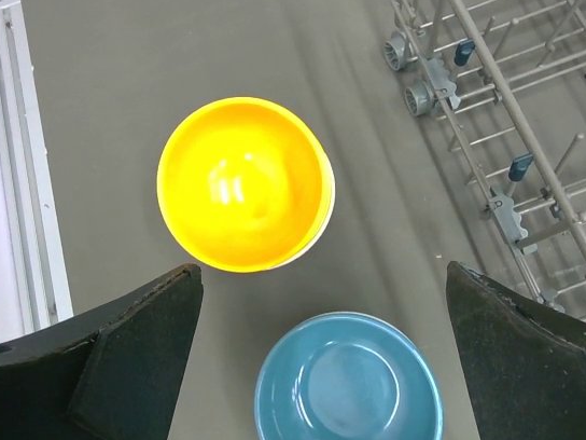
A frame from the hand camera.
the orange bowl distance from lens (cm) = 30.1
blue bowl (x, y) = 348,396
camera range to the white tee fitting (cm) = no white tee fitting in view
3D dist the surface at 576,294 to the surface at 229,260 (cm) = 26.8
